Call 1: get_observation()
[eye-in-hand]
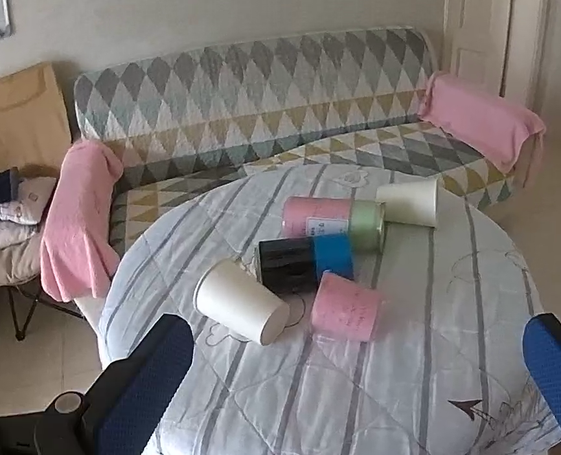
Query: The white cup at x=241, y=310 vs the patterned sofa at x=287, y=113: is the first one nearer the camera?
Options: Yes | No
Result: Yes
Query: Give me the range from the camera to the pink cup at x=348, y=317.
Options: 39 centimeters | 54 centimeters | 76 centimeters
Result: 39 centimeters
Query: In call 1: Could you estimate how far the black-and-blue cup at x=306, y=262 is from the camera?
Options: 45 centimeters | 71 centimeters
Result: 45 centimeters
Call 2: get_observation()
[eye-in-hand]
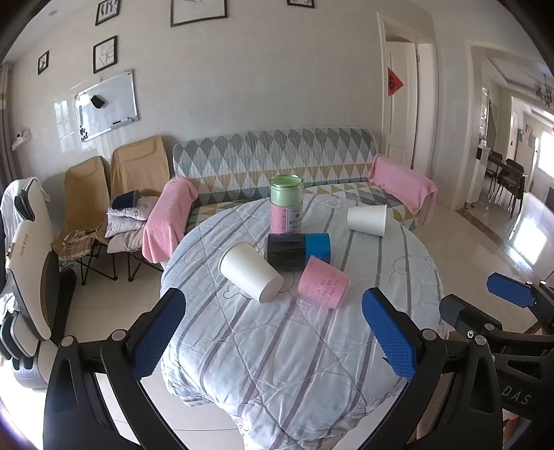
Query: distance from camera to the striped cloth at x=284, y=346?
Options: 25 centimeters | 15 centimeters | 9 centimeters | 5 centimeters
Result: 25 centimeters
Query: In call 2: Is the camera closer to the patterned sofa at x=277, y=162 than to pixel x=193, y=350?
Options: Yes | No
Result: No
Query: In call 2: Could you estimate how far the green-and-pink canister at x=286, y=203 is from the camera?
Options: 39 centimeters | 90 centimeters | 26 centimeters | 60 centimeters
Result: 39 centimeters
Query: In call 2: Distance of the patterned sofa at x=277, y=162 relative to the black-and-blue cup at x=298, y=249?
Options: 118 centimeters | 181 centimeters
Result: 118 centimeters
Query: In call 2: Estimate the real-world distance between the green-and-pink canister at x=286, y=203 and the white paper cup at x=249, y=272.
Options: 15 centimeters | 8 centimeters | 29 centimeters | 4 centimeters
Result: 15 centimeters
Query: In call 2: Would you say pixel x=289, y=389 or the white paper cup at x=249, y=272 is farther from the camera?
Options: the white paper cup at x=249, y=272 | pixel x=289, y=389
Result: the white paper cup at x=249, y=272
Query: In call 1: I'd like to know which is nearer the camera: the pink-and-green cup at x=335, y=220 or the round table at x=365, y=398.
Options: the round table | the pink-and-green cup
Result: the round table
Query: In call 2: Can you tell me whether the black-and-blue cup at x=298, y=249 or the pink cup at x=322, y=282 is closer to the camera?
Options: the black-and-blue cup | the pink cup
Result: the pink cup
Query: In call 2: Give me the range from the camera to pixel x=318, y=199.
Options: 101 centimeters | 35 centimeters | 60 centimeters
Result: 60 centimeters
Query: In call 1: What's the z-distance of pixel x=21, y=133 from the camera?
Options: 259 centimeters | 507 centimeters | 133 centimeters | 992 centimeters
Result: 133 centimeters
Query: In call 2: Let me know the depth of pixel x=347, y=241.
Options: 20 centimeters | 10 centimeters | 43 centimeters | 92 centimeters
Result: 43 centimeters
